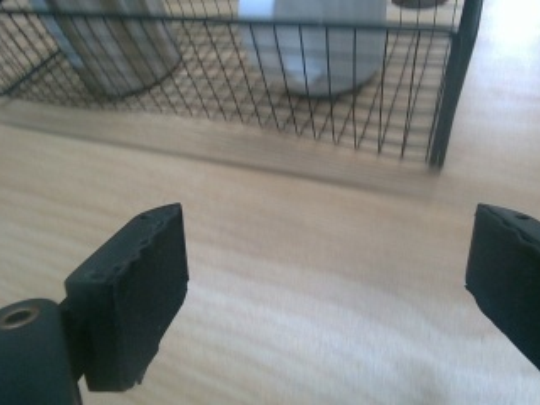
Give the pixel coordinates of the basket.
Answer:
(275,93)

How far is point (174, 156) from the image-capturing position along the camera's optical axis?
0.246m

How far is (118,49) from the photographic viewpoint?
0.279 m

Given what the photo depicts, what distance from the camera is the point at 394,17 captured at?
302 millimetres

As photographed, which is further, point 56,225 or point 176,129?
point 176,129

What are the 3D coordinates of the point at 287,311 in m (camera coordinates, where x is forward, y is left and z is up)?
(0.164, -0.008, -0.049)

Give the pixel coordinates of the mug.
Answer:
(318,51)

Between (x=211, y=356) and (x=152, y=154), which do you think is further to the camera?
(x=152, y=154)

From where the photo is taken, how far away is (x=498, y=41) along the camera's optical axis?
9.98 inches

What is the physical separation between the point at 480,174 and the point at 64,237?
0.771 ft

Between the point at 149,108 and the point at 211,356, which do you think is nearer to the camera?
the point at 211,356

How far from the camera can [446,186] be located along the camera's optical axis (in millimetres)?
186

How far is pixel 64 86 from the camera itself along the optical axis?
0.338 metres

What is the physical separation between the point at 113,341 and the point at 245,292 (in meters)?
0.111

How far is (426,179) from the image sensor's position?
0.191 meters

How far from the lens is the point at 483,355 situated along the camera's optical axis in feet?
0.446

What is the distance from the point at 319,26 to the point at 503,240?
0.421ft

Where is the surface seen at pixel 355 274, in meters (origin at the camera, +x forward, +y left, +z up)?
(0.167, -0.040, -0.033)

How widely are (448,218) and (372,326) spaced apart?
6.7cm
